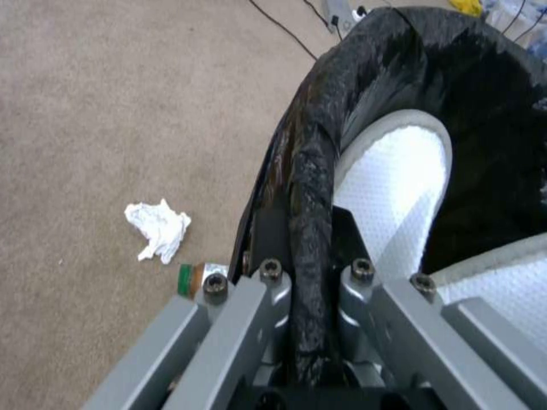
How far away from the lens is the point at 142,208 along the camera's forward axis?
0.525m

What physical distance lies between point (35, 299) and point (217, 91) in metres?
0.572

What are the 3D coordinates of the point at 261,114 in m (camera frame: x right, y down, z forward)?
(-0.030, -0.194, 0.825)

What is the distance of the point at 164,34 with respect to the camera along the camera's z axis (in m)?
0.907

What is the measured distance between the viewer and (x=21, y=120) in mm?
582

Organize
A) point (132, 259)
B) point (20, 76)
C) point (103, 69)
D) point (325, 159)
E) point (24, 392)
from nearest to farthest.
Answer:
1. point (325, 159)
2. point (24, 392)
3. point (132, 259)
4. point (20, 76)
5. point (103, 69)

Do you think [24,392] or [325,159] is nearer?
[325,159]

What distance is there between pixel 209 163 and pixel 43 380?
16.42 inches

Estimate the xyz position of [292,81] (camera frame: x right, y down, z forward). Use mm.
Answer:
(72, -317, 973)

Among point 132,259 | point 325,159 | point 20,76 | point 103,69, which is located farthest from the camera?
point 103,69

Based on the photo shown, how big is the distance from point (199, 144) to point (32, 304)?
0.396m

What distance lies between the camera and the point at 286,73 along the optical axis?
0.991 meters

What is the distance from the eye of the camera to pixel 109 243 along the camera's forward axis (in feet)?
1.635

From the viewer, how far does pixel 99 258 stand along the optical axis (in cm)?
48.0

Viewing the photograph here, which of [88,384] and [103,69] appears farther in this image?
[103,69]

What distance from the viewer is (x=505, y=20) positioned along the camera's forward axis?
4.630ft

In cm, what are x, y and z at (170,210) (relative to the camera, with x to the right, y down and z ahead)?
(-20.4, 1.3, 55.9)

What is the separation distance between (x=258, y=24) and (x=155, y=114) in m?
0.623

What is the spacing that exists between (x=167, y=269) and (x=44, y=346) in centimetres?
18.5

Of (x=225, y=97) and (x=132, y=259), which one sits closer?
(x=132, y=259)

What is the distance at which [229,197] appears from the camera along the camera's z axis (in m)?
0.629

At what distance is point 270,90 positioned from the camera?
0.905 metres

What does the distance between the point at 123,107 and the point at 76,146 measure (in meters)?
0.138
